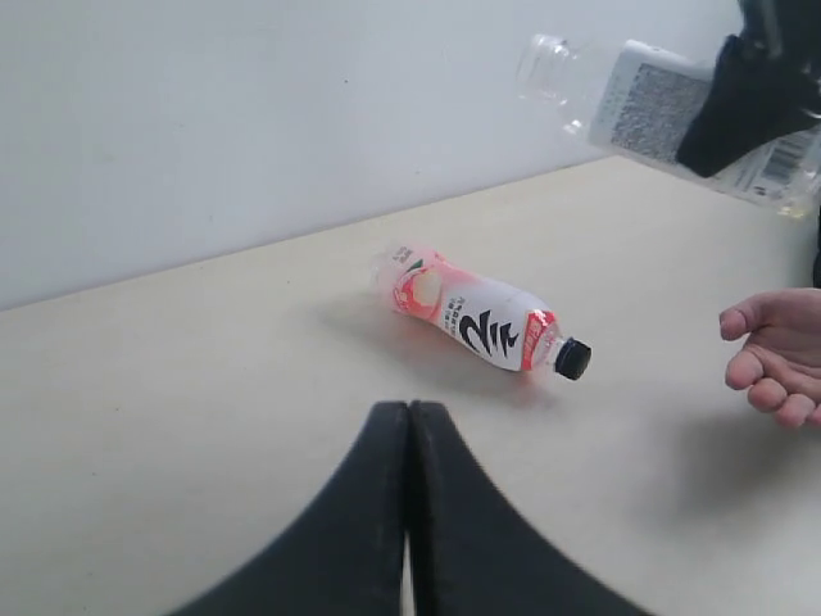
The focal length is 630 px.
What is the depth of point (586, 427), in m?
0.49
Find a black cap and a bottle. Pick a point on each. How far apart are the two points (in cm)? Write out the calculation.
Black cap: at (574, 356), depth ≈ 49.9 cm
Bottle: at (494, 320), depth ≈ 50.7 cm
Gap across the image ≈ 6.7 cm
Depth gap = 50.7 - 49.9 = 0.8 cm
Total distance = √(gap across the image² + depth gap²) = √(6.7² + 0.8²) = 6.7 cm
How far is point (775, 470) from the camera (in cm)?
46.2
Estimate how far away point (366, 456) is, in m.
0.09
